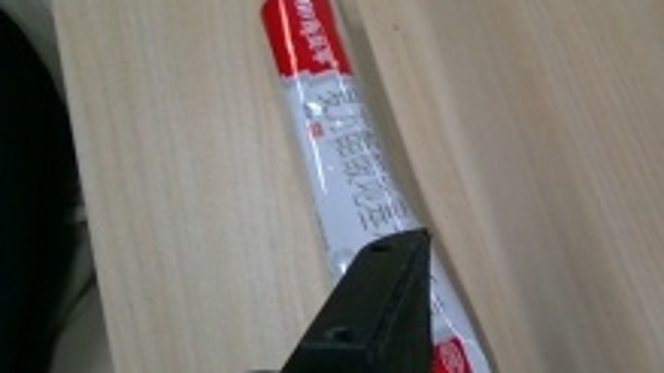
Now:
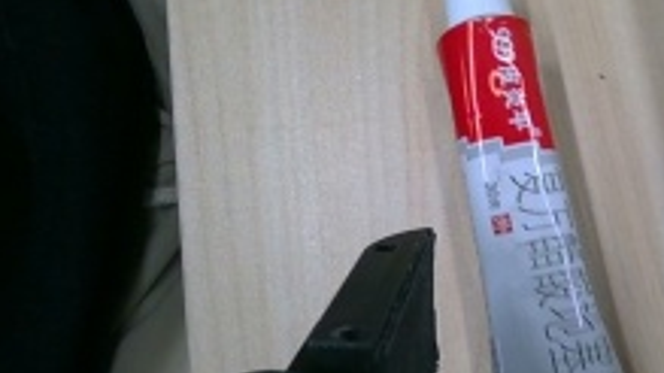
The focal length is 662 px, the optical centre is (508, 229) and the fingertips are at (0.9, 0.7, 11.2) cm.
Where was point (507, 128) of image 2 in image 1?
[313, 63]
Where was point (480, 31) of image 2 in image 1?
out of view
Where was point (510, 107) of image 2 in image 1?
[314, 48]
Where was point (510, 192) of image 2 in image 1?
[321, 109]
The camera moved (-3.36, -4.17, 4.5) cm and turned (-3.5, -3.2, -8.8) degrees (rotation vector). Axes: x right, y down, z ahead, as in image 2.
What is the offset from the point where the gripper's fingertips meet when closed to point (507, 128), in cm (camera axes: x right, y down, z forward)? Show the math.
In image 1: (313, 63)
Lens distortion: small
With the camera's turn undone = (313, 63) rotated by (3.5, 3.2, 8.8) degrees = (380, -3)
Shift in y = -3 - 128 = -131 px
Pixels from centre = -3 - 229 = -232 px
Depth = (focal length * move down - pixels from centre * move ahead) / shift = (662 * (-4.17) - (-232) * 4.5) / (-131) = (-2760.54 - (-1044)) / (-131) = -1716.54 / (-131) = 13.1 cm
Right of the camera = (x - centre x) * depth / focal length = (507 - 508) * 13.1 / 662 = 0.0 cm
Down from the camera = (y - centre y) * depth / focal length = (128 - 229) * 13.1 / 662 = -2.0 cm
Offset = (right, down, depth) - fingertips = (0.0, -2.0, 13.1) - (0.9, 0.7, 11.2) = (-0.9, -2.7, 1.9) cm
Would closing now pinch that exact spot? no
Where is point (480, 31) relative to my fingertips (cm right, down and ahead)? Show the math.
In image 1: out of view, so can't triangulate
Depth by eye ~ 13.4 cm
Right of the camera = (x - centre x) * depth / focal length = (480 - 508) * 13.4 / 662 = -0.6 cm
Down from the camera = (y - centre y) * depth / focal length = (31 - 229) * 13.4 / 662 = -4.0 cm
Offset = (right, down, depth) - fingertips = (-0.6, -4.0, 13.4) - (0.9, 0.7, 11.2) = (-1.5, -4.7, 2.2) cm
Would closing now pinch that exact spot? no
